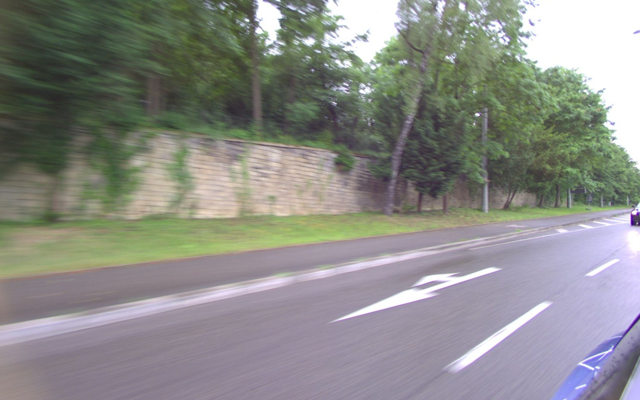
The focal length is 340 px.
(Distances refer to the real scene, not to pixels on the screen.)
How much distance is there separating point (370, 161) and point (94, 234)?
41.9 feet

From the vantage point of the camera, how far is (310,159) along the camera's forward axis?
16.2 m

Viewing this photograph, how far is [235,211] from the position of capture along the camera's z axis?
13.5 metres

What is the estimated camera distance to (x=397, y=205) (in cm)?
2108

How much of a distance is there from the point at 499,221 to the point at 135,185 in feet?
58.9

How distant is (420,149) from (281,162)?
8.02m

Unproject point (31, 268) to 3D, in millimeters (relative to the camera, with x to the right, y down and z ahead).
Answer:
(-4796, 1096, 5621)

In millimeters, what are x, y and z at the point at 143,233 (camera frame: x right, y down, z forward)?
(-4855, 871, 9314)

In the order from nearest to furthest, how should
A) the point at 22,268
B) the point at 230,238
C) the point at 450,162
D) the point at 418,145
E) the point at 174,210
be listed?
the point at 22,268
the point at 230,238
the point at 174,210
the point at 418,145
the point at 450,162

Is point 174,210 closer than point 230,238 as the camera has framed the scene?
No

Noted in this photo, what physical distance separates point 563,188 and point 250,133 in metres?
42.2

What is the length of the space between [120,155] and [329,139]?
9.81m

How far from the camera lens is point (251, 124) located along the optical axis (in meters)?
17.6

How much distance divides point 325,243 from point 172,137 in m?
6.67

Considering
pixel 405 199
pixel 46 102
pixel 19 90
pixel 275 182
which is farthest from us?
pixel 405 199

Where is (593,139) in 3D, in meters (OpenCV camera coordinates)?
(28.68, -6.12, 35.98)

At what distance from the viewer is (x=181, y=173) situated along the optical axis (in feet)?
39.6

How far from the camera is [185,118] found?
13.7m

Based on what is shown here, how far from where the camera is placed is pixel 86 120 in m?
10.2

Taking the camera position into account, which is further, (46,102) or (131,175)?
(131,175)

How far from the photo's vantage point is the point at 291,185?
15.4 m

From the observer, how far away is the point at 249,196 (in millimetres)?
13962

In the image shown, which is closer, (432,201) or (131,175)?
(131,175)
